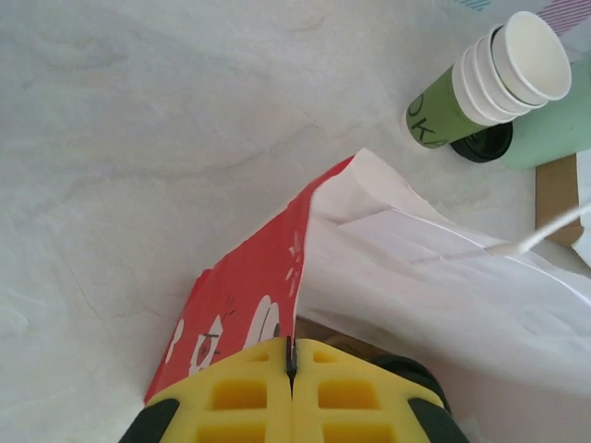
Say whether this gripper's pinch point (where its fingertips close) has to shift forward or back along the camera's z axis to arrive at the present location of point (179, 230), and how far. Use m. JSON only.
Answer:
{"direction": "forward", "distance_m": 0.232}

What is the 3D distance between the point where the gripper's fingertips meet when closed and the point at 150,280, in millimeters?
245

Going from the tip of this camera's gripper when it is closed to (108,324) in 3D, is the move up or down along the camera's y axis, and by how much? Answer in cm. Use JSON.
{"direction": "down", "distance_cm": 4.6}

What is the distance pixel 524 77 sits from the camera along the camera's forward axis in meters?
0.314

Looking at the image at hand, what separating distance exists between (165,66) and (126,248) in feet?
0.593

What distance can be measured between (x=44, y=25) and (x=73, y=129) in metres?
0.099

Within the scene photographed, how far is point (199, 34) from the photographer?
372mm

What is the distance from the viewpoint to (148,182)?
12.69 inches

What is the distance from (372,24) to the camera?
1.552 ft

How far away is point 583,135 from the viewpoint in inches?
16.90

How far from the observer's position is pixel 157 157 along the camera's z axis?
1.083 feet

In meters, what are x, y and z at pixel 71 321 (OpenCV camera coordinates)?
(-0.169, 0.077, 0.278)

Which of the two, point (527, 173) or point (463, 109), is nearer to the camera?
point (463, 109)

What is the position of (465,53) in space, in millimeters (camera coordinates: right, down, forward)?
(175, -168, 357)

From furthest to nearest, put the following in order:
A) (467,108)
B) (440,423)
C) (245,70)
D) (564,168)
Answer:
(564,168)
(245,70)
(467,108)
(440,423)

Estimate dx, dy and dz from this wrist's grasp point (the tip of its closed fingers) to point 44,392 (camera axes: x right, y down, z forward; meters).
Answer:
(-0.180, 0.089, 0.170)

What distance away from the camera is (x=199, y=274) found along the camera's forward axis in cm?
32.3

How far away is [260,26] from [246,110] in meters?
0.108

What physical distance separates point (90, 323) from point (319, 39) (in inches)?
15.22

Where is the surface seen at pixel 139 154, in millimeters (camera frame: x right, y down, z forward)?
(-135, -61, 324)

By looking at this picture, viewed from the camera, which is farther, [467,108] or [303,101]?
[303,101]

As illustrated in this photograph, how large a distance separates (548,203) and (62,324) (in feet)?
1.961

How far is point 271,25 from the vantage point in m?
0.410

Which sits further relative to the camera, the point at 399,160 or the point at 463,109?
the point at 399,160

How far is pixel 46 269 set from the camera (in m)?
0.279

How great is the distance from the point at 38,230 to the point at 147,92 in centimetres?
15.4

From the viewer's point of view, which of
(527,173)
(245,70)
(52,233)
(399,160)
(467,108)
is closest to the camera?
(52,233)
